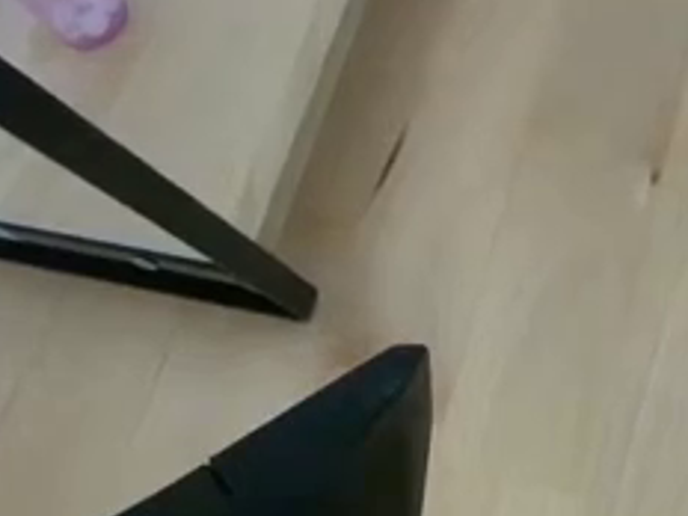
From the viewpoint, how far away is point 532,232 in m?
0.299

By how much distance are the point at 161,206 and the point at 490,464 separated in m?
0.117

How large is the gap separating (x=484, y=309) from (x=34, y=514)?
5.91 inches

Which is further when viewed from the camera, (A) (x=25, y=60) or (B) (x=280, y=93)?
(A) (x=25, y=60)

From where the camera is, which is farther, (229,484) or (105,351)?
(105,351)

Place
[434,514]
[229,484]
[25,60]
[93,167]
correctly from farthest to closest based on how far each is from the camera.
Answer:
[25,60] > [434,514] > [93,167] > [229,484]

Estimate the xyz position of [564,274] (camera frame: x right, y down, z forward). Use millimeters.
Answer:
(68, 5, 290)

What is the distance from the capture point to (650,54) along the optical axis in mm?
308

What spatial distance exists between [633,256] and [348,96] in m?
0.117

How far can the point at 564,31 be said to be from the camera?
0.322 metres

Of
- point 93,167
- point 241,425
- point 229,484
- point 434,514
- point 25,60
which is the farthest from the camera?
point 25,60

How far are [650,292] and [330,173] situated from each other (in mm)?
115

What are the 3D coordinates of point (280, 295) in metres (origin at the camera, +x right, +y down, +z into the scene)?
(-0.017, 0.011, 0.293)

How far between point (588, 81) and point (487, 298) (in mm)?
82

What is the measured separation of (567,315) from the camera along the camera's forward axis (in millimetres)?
285

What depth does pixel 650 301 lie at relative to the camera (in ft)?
0.910

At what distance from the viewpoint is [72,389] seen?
33.2 centimetres

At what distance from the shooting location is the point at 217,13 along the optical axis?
314mm

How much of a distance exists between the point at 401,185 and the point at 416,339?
2.12 inches

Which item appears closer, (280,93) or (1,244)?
(280,93)

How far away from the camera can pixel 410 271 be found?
0.308 m

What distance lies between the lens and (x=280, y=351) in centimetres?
31.3

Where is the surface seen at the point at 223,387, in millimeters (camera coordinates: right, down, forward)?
(-35, 40, 315)
